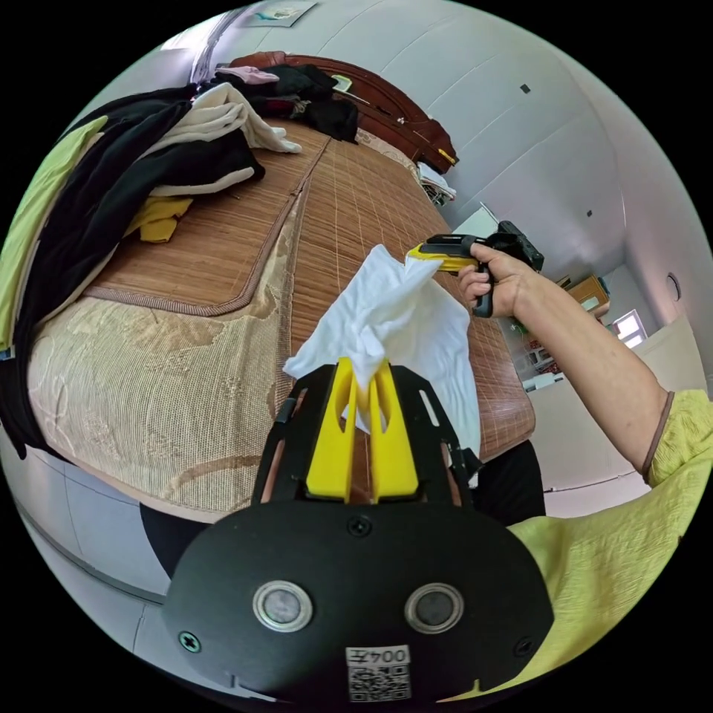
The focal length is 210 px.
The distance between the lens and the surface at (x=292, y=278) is 248 mm.
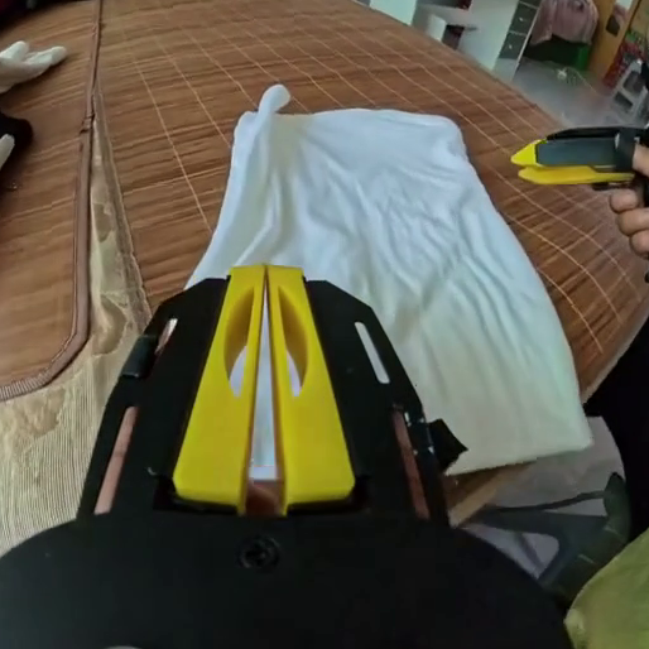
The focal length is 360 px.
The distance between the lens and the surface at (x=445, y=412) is 211 mm.
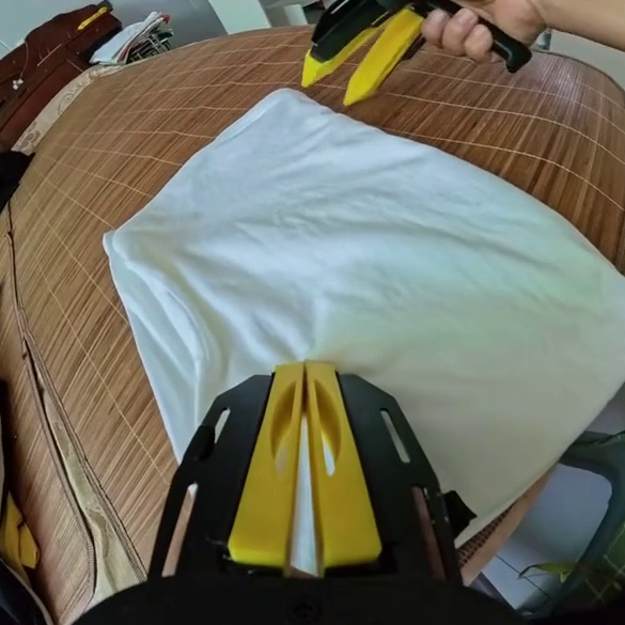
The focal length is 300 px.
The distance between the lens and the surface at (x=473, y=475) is 112 mm.
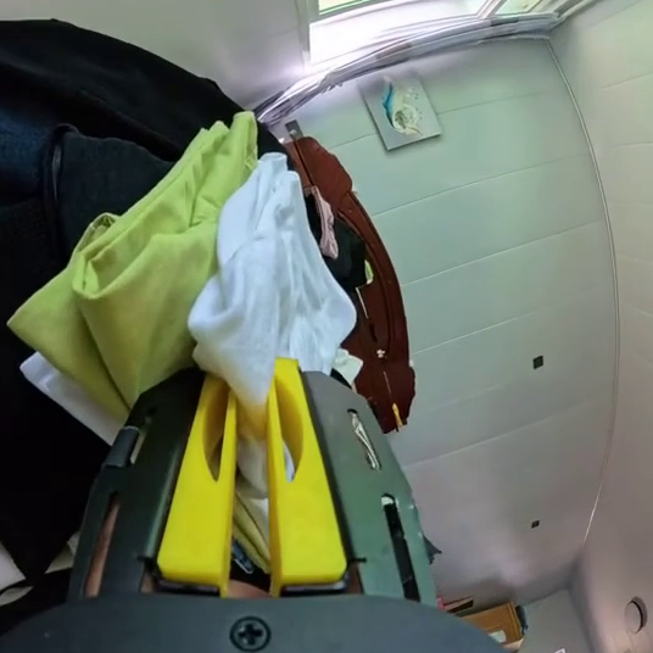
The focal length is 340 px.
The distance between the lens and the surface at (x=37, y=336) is 69 mm.
